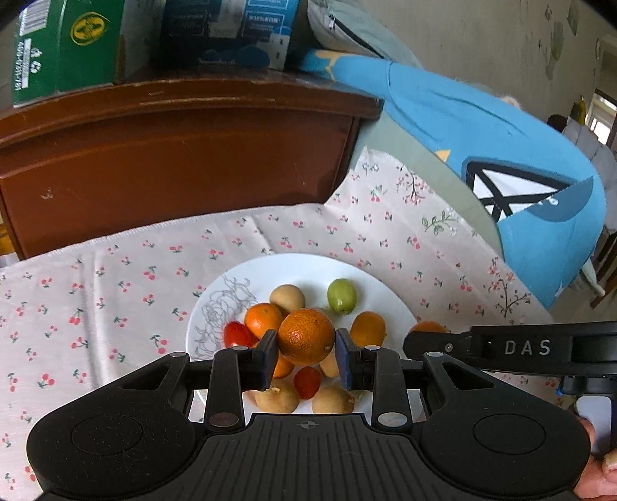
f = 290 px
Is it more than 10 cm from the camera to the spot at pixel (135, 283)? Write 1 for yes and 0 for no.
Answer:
1
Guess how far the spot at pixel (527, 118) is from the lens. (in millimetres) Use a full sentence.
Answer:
The estimated depth of the spot at pixel (527, 118) from the camera is 190 mm.
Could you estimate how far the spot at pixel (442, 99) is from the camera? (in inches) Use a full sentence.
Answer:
The camera is separated from the spot at pixel (442, 99) by 10.0 in.
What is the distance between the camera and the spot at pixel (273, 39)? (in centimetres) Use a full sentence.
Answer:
Seen from the camera, the spot at pixel (273, 39) lies at a depth of 36.7 cm.
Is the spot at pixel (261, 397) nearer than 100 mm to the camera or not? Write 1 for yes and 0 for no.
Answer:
0
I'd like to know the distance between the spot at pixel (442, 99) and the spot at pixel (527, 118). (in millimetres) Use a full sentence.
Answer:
distance from the spot at pixel (442, 99) to the spot at pixel (527, 118) is roughly 99 mm
